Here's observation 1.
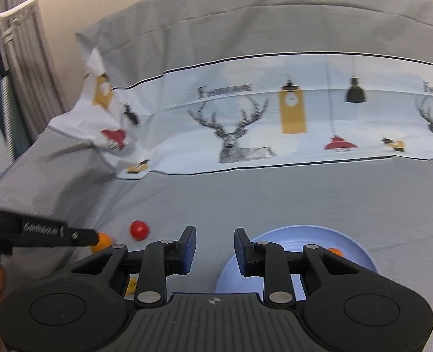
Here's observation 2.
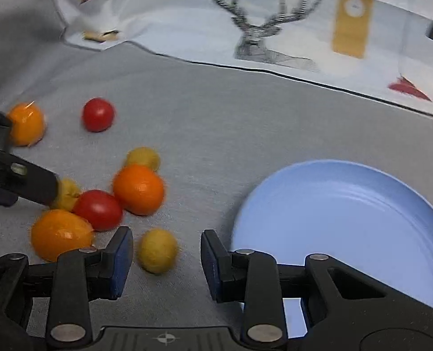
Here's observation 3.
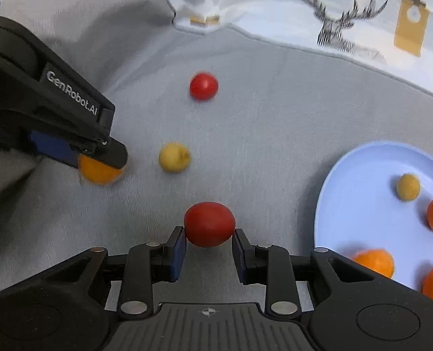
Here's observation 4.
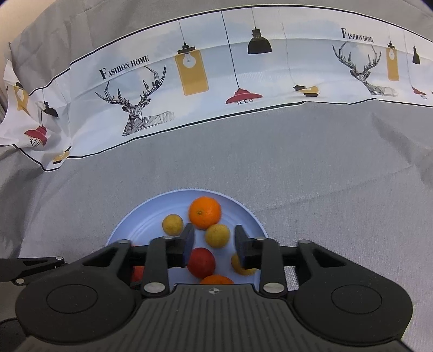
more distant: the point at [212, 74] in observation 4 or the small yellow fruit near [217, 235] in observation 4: The point at [212, 74] in observation 4
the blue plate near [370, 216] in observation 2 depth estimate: 26.5 cm
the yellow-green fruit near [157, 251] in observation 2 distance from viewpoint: 20.7 cm
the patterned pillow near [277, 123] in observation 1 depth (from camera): 52.3 cm
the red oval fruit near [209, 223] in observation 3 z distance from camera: 13.2 cm
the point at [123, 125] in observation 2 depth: 31.1 cm
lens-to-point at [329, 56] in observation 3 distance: 33.3 cm
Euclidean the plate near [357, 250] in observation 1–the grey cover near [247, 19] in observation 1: 50.7 cm
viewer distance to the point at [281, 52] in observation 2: 47.6 cm
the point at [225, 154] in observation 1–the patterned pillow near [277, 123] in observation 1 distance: 15.2 cm
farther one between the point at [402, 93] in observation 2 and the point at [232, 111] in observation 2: The point at [402, 93] in observation 2
